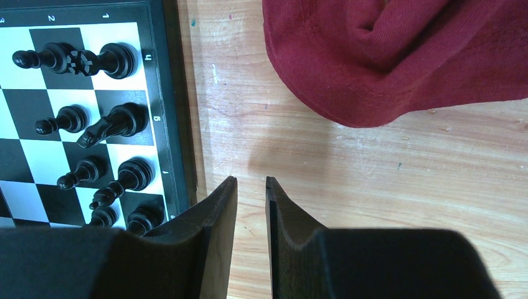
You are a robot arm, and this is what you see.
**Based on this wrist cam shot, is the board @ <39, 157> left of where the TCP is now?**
Yep

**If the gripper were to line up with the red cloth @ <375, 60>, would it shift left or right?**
right

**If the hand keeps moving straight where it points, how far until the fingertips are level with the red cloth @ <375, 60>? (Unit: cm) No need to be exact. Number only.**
1

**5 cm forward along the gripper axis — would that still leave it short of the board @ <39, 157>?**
Nope

